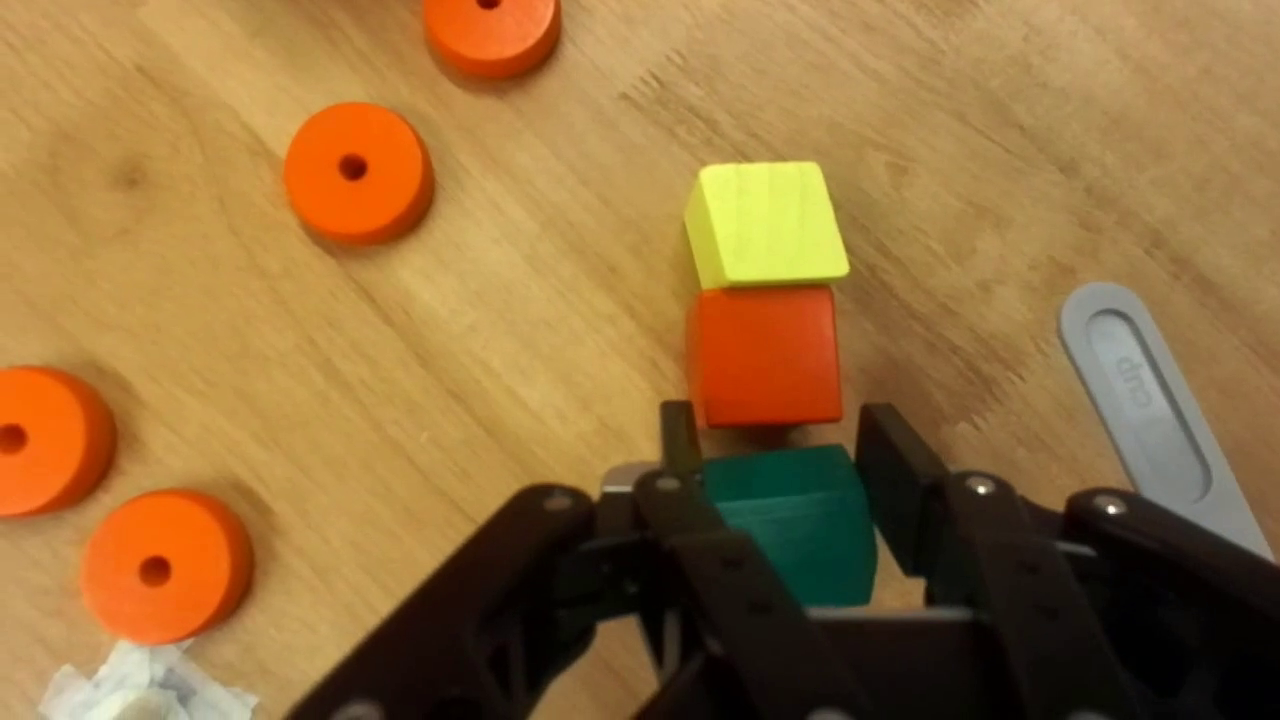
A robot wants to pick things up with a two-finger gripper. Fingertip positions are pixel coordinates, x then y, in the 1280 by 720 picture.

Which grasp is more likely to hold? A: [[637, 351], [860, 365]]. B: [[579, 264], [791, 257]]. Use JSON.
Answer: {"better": "A", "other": "finger_hits_object"}

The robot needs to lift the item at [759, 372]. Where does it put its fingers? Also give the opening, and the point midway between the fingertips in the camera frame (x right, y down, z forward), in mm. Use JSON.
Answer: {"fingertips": [[646, 312], [857, 311]], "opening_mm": 56, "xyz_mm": [29, -14, 192]}

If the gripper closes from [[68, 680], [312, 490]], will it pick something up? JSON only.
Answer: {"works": true}

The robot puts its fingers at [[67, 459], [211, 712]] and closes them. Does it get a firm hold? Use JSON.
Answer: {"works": false, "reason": "blocked"}

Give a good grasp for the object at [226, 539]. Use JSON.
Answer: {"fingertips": [[72, 687], [278, 443]]}

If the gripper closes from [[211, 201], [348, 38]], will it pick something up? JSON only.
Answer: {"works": false, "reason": "misses"}

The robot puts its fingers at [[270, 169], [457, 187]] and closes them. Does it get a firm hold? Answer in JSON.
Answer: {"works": true}

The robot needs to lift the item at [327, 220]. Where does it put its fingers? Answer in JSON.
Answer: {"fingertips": [[279, 254], [448, 108]]}

